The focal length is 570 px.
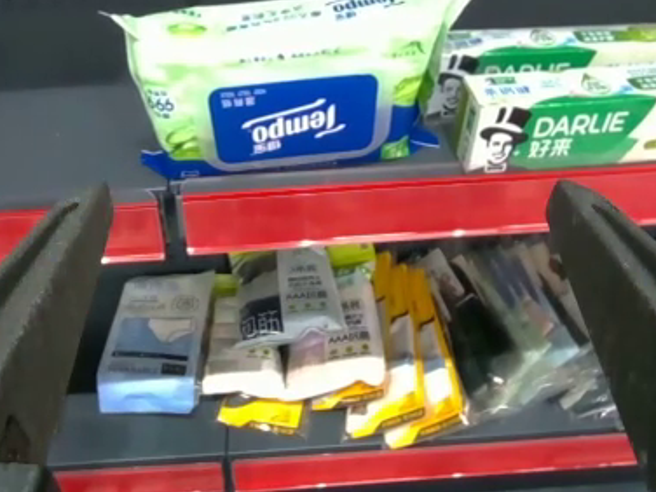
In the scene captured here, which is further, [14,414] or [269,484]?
[269,484]

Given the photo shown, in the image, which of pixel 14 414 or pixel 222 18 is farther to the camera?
pixel 222 18

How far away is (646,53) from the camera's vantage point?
39.3cm

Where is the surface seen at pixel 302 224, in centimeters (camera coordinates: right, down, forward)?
(-1.8, -1.5, 38.4)

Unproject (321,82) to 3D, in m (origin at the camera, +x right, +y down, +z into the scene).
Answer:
(-0.004, -0.094, 0.325)

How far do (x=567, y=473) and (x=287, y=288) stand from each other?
1.803 feet

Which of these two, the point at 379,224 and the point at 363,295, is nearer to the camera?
the point at 379,224

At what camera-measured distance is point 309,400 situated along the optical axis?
0.764m

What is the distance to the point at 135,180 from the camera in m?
0.372

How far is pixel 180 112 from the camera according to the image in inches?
12.69

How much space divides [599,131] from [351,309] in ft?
1.479

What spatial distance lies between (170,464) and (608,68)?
62.7cm

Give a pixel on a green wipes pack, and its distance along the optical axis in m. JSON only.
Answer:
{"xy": [285, 63], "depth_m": 0.310}

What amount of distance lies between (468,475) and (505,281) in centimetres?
29.6

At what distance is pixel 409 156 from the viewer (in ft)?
1.302

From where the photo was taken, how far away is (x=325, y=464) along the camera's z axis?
2.482ft

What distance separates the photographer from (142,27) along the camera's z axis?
0.297 metres

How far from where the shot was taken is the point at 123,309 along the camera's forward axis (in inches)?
30.11
